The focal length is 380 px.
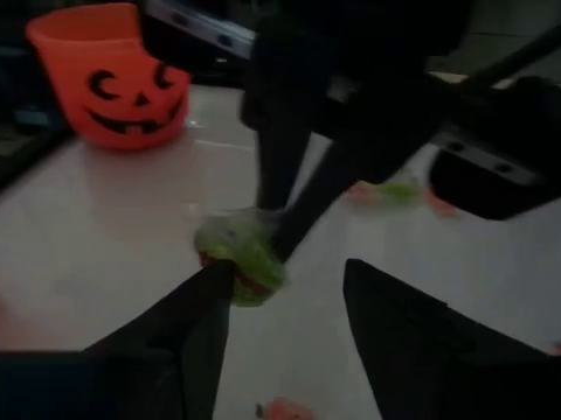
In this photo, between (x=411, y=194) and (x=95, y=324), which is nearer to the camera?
(x=95, y=324)

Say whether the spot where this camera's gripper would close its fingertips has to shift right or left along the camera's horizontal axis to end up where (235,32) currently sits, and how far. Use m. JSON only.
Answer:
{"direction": "left", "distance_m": 0.021}

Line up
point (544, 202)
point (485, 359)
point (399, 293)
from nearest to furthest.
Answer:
point (485, 359)
point (399, 293)
point (544, 202)

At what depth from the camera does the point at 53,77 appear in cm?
38.5

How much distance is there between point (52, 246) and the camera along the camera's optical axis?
322 millimetres

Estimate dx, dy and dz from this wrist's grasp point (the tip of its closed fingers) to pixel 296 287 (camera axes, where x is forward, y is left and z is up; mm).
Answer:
(194, -9, -42)

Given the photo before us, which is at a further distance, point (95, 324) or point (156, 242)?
point (156, 242)

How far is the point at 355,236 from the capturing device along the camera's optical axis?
1.163ft

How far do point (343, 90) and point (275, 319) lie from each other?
7.30 inches

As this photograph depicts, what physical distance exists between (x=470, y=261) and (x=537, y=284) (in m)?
0.051

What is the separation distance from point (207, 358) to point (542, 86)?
141 millimetres

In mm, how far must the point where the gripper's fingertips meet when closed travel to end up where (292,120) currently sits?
54

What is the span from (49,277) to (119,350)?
0.959ft

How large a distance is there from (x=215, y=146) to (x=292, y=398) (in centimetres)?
31.9

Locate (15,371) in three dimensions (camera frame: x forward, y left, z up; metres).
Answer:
(0.033, 0.024, -0.015)

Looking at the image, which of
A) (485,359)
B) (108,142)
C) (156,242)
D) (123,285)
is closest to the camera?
(485,359)

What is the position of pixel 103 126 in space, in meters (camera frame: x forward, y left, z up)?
(0.408, 0.197, 0.093)

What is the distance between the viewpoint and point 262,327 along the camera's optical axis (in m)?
0.273

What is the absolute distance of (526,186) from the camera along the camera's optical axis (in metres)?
0.158

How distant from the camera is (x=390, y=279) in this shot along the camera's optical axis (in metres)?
0.094

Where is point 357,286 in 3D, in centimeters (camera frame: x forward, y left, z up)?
(9.6, -1.9, -1.9)

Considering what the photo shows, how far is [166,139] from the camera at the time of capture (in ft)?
1.497

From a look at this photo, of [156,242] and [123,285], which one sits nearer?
[123,285]

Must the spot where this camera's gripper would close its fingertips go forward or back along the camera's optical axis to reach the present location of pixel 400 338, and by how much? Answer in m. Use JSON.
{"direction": "back", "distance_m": 0.034}

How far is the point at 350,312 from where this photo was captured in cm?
10.2

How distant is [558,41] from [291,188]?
548mm

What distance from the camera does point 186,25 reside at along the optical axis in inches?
5.94
